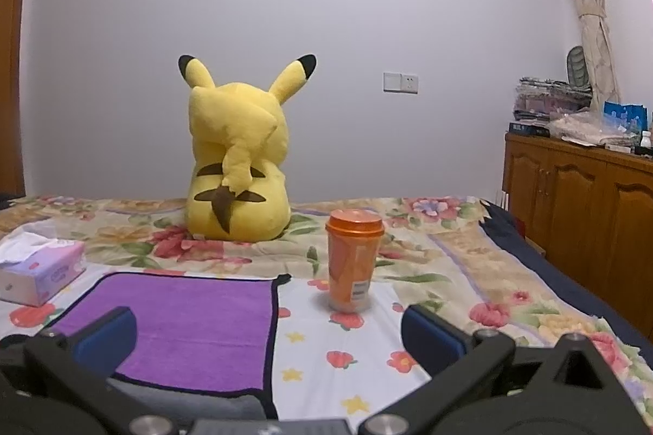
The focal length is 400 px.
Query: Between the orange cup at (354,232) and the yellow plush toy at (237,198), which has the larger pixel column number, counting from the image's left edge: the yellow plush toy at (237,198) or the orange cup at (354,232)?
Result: The orange cup
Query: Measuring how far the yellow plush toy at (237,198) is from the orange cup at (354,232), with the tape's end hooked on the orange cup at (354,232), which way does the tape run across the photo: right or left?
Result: Left
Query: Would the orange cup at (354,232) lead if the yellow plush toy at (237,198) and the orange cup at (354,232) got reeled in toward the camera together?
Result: Yes
